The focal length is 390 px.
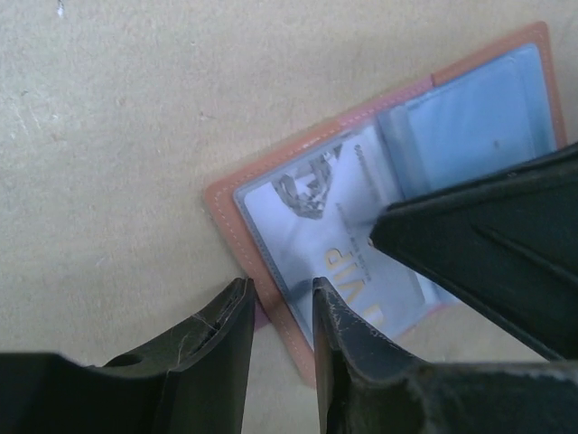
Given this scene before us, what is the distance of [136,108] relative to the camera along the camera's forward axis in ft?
0.436

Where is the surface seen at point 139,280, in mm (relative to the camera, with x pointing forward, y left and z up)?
(146, 56, -24)

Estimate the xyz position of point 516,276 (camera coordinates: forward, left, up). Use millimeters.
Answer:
(117, -71, -18)

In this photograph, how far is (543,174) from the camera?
0.109m

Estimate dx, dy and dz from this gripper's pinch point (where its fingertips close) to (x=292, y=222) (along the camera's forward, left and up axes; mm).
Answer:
(6, -4, 24)

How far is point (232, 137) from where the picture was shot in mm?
143

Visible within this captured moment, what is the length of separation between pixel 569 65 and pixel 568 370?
197 mm

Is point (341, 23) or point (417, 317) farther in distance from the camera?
point (417, 317)

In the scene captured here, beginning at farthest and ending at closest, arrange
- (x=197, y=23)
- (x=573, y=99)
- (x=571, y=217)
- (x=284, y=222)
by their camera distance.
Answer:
1. (x=573, y=99)
2. (x=284, y=222)
3. (x=197, y=23)
4. (x=571, y=217)

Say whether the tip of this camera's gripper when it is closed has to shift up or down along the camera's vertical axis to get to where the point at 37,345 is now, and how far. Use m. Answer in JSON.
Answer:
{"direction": "down", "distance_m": 0.020}

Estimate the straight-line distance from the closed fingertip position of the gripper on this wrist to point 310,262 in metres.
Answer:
0.018

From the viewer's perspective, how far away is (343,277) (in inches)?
6.47

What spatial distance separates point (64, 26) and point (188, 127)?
1.83 inches

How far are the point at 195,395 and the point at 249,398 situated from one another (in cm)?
12.0

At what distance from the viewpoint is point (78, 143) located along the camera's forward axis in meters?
0.131

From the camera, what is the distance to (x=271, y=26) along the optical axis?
138 mm

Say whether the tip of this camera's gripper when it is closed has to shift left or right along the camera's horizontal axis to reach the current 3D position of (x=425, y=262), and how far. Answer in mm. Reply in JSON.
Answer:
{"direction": "right", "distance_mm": 49}

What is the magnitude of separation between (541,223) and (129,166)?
13.4cm

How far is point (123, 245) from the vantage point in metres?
0.142

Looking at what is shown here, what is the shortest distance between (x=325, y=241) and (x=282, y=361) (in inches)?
2.28

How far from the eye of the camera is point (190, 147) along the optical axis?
140 millimetres

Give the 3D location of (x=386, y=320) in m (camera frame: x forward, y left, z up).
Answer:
(0.175, -0.044, -0.047)

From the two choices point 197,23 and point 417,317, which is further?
point 417,317

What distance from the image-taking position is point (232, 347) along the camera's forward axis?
0.095 metres

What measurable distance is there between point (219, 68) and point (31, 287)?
0.331 feet

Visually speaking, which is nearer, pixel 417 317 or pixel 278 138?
pixel 278 138

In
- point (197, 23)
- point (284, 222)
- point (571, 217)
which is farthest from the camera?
point (284, 222)
